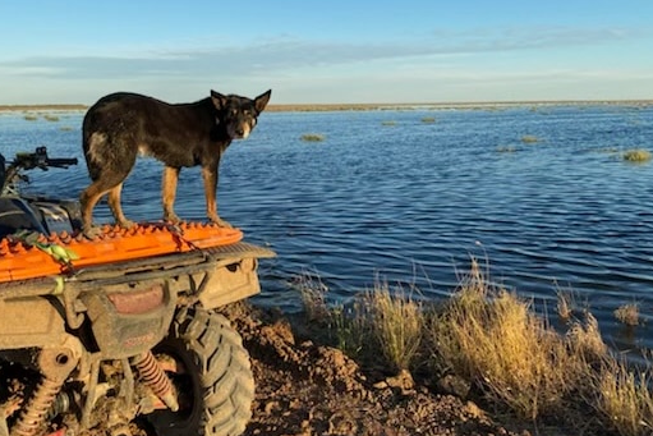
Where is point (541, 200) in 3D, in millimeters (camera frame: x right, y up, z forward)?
(5838, 484, 17914)

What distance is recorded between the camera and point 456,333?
666 centimetres

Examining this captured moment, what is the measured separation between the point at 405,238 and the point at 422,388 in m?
7.83

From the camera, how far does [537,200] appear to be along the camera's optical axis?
17.9 metres

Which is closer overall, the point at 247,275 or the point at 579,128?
the point at 247,275

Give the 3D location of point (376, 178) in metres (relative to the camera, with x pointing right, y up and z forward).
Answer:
(1.80, 1.44, 23.78)

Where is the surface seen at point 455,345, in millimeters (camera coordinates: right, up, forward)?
(1304, -1293, 6611)

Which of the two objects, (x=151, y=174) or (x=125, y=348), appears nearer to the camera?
(x=125, y=348)

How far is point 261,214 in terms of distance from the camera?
17.0 m

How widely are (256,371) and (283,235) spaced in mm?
8010

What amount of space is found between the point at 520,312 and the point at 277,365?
264 centimetres

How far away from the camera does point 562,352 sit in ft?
20.5

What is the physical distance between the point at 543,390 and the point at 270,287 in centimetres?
531

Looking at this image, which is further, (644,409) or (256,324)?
(256,324)

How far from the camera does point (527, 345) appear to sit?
6.31 m

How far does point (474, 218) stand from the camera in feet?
51.3

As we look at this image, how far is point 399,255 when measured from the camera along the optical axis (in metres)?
12.3

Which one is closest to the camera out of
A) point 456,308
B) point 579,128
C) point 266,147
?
point 456,308

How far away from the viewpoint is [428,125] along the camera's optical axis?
209ft

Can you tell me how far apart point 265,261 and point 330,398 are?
653 cm

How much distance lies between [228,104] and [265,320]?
3496 mm

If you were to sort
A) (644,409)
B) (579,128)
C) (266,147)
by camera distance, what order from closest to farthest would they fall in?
(644,409)
(266,147)
(579,128)

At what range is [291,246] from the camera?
13.2m
